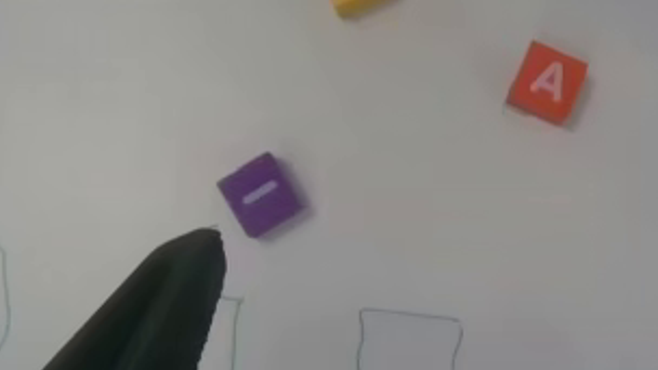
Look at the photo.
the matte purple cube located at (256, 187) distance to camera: 33.0cm
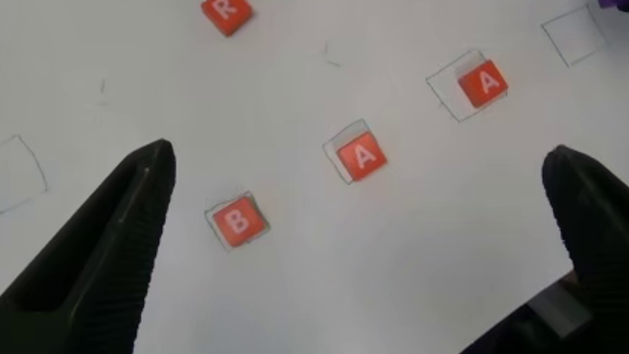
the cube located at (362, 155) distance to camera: 39.7cm
